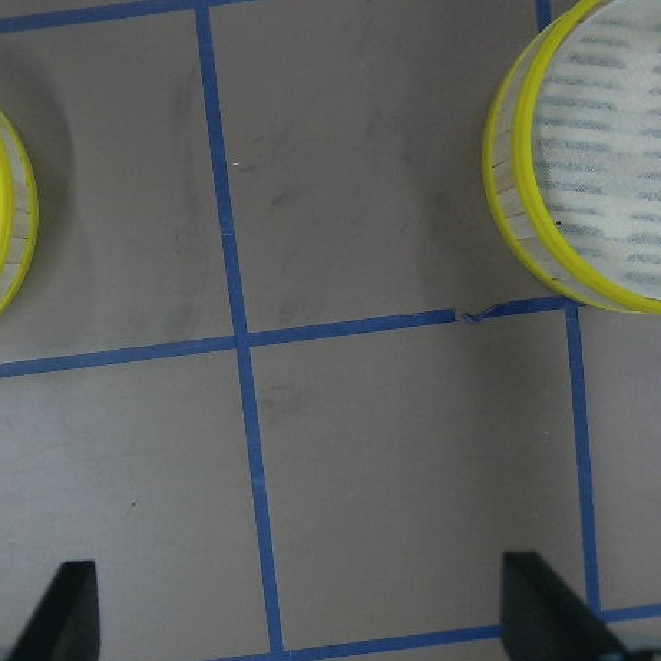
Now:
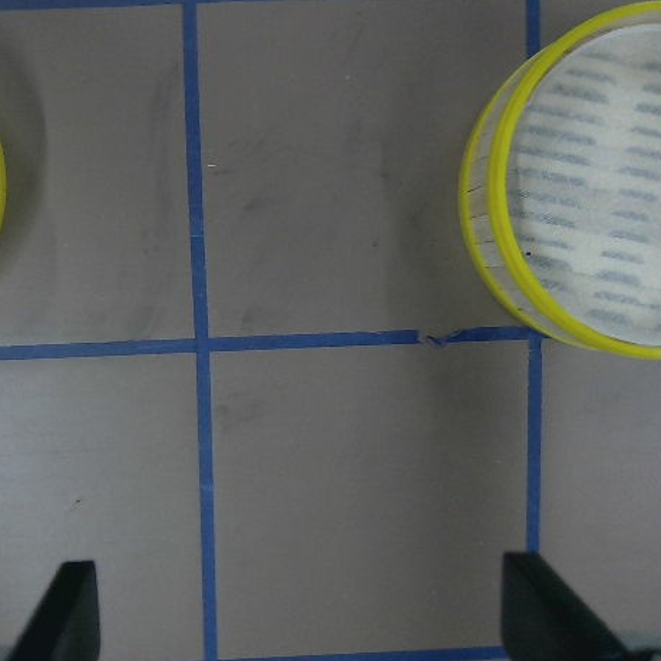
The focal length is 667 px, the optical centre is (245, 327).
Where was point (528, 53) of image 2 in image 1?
[540, 27]
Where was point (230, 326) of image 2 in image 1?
[268, 320]
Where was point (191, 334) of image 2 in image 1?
[230, 331]
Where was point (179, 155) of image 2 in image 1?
[205, 156]
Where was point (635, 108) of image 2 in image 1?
[652, 70]
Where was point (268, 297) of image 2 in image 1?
[303, 288]
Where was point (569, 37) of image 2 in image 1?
[583, 6]
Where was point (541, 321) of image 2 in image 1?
[577, 289]
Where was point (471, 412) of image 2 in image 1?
[513, 385]
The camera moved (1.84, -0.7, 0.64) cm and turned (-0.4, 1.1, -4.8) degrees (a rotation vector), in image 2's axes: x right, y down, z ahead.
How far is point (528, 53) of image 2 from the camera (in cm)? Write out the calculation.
In image 1: (540, 27)
Lens distortion: small
With the camera's turn undone = (540, 27) rotated by (0.4, -1.1, 4.8) degrees = (550, 49)
Disparity in x = 550 − 528 = 22 px
Pixels from centre = 550 − 245 = 305 px
Depth = (focal length × move right − pixels from centre × move ahead) ÷ disparity = (667 × 1.84 − 305 × 0.64) ÷ 22 = (1227.28 − 195.2) ÷ 22 = 1032.08 ÷ 22 = 46.9 cm
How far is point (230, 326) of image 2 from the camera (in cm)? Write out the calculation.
In image 1: (268, 320)
Lens distortion: small
With the camera's turn undone = (268, 320) rotated by (0.4, -1.1, 4.8) degrees = (256, 317)
Disparity in x = 256 − 230 = 26 px
Pixels from centre = 256 − 245 = 11 px
Depth = (focal length × move right − pixels from centre × move ahead) ÷ disparity = (667 × 1.84 − 11 × 0.64) ÷ 26 = (1227.28 − 7.04) ÷ 26 = 1220.24 ÷ 26 = 46.9 cm
